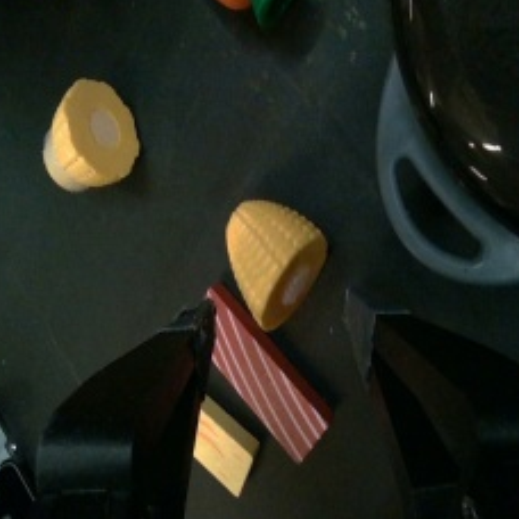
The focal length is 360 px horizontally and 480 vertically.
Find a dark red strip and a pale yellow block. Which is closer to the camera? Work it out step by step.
Dark red strip: at (274, 374), depth ≈ 17.4 cm
Pale yellow block: at (226, 447), depth ≈ 19.4 cm
Compare the depths: 17.4 < 19.4
Closer: dark red strip
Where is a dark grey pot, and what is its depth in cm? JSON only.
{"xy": [483, 137], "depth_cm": 8.6}
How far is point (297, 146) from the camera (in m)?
0.16
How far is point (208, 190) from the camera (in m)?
0.19
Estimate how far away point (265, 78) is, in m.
0.17
